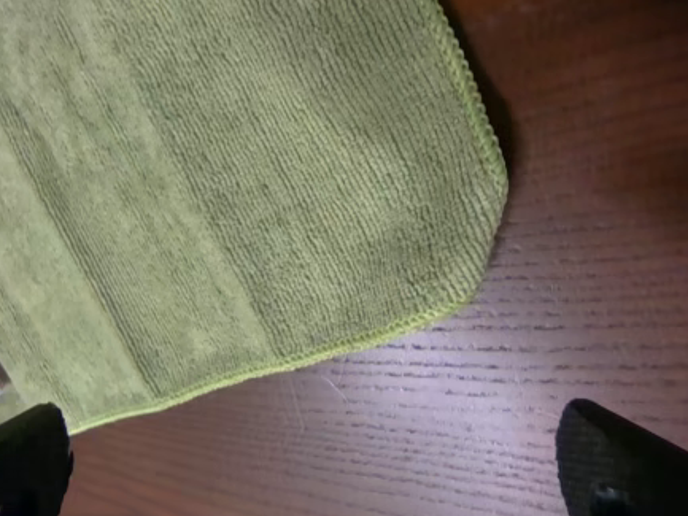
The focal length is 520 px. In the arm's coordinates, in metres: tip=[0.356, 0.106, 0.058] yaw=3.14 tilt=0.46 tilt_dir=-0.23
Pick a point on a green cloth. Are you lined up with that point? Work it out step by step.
Green cloth: at (183, 177)
Spot straight below the gripper: (404, 306)
Error right in the image ≈ -0.079 m
Error up in the image ≈ 0.032 m
Image right, in the arm's axes = (cos(yaw), sin(yaw)) = (cos(3.14), sin(3.14)) = (-1.000, 0.002)
Image up, in the arm's axes = (-sin(yaw), cos(yaw)) = (-0.002, -1.000)
Move = error right * image right + error up * image up = -0.079 * (-1.000, 0.002) + 0.032 * (-0.002, -1.000) = (0.079, -0.032) m
New position = tip + move = (0.356, 0.106) + (0.079, -0.032) = (0.435, 0.074) m
Length of the move = sqrt(0.079^2 + (-0.032)^2) = 0.085 m
Lined up (within 0.02 m)? 0.085 >= 0.02, so no
